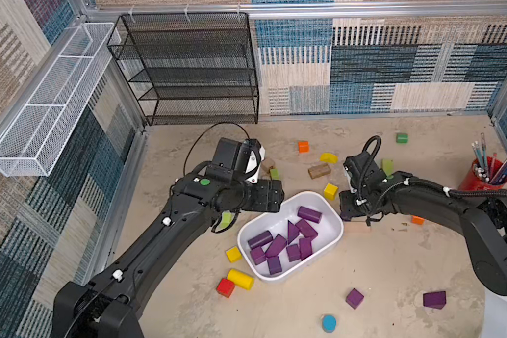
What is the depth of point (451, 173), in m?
1.11
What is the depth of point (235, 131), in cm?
120.9
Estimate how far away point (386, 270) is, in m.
0.90
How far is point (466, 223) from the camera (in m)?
0.52
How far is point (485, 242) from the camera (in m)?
0.51
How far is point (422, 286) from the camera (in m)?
0.88
